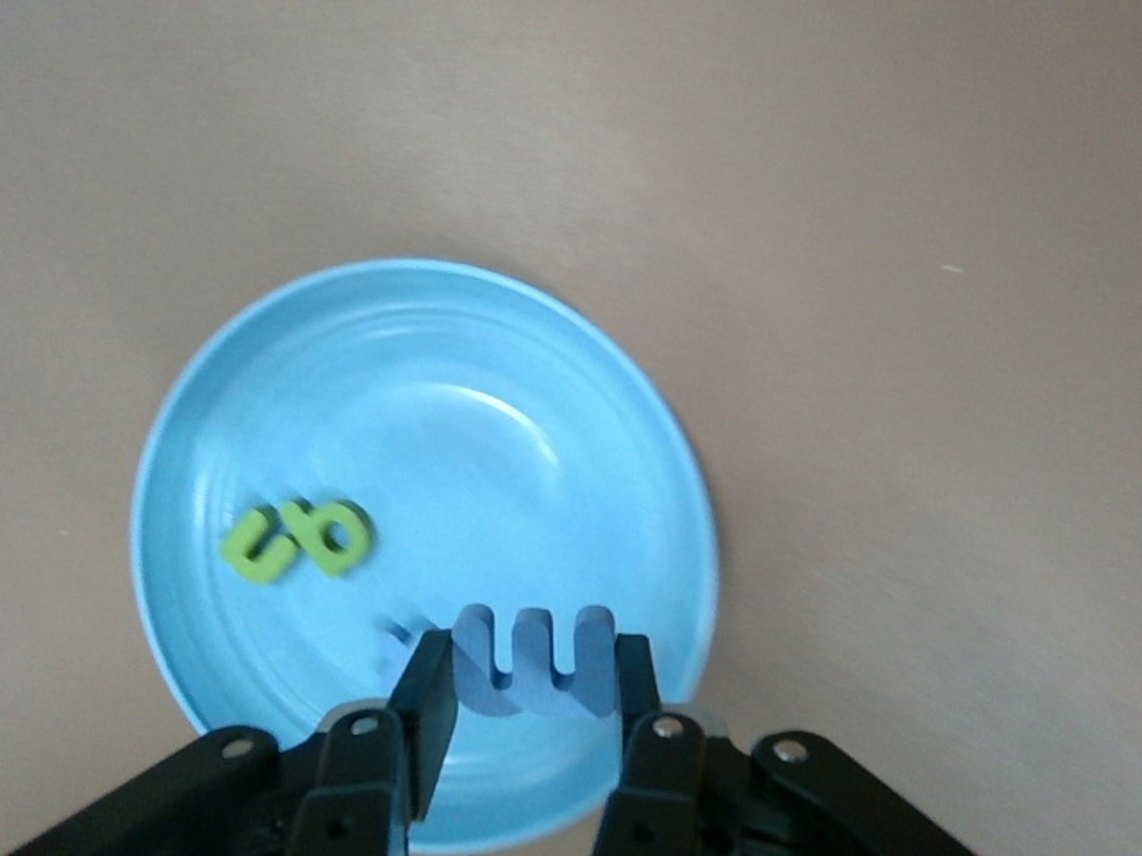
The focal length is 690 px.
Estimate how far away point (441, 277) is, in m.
0.221
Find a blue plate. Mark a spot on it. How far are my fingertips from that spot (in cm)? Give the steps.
Where the fingertips would meet: pixel (533, 697), depth ≈ 16.4 cm
Blue plate: pixel (434, 393), depth ≈ 24.0 cm
Ahead = object depth - fingertip depth = 24.0 - 16.4 = 7.6 cm
Right of the fingertips ≈ -3.9 cm
Down from the fingertips ≈ -7.7 cm
Total distance = √(ahead² + right² + down²) = √(7.6² + (-3.9)² + (-7.7)²) = 11.5 cm
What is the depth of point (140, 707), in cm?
27.2
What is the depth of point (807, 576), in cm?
23.7
